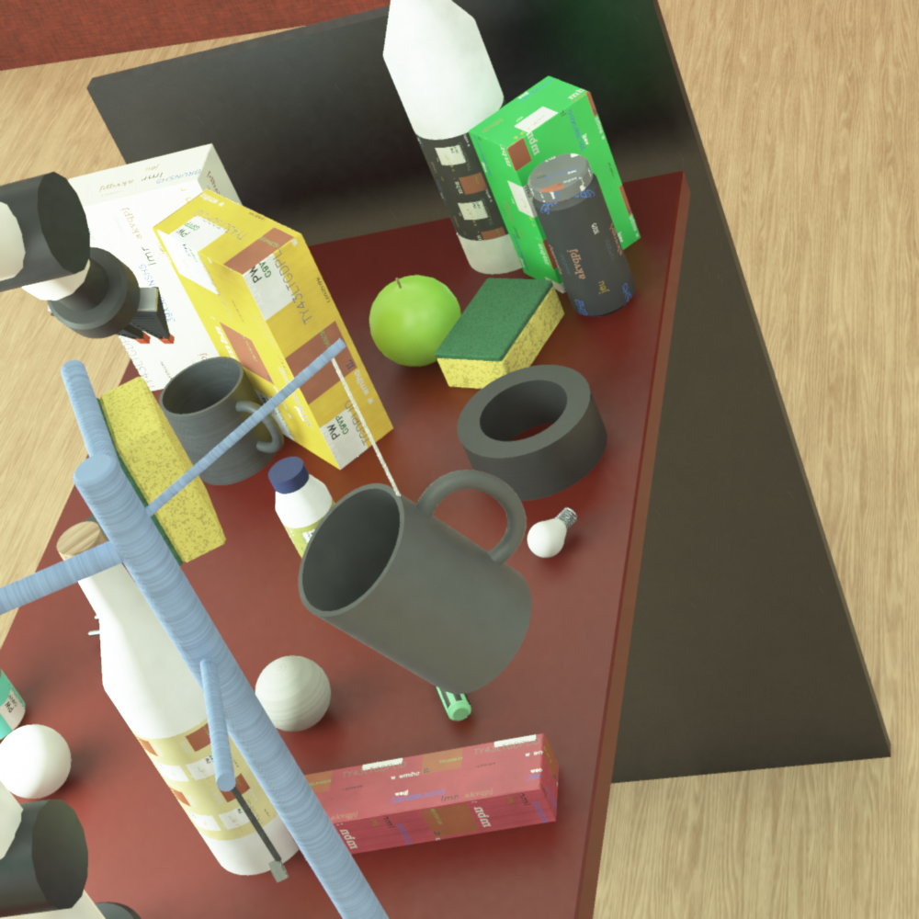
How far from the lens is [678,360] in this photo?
2136 mm

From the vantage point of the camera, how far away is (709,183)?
1.978m

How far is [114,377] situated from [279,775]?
284.9 cm

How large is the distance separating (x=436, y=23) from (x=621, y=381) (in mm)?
356

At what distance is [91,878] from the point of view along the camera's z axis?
1.465m

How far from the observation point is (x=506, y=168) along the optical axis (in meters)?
1.758

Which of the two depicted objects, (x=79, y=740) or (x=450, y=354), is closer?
(x=79, y=740)

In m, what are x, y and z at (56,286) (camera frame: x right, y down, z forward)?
(-0.287, -0.123, 1.414)

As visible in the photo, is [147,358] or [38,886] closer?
[38,886]

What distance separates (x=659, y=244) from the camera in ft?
6.015

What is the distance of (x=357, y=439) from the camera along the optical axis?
1.738m

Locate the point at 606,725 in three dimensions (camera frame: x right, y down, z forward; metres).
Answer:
(0.105, 0.189, 1.411)

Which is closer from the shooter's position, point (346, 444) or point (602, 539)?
point (602, 539)

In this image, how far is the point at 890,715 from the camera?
255.8 centimetres

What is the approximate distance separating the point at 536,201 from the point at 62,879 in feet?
2.409

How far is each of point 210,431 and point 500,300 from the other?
28.3 cm

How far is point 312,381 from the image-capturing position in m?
1.688
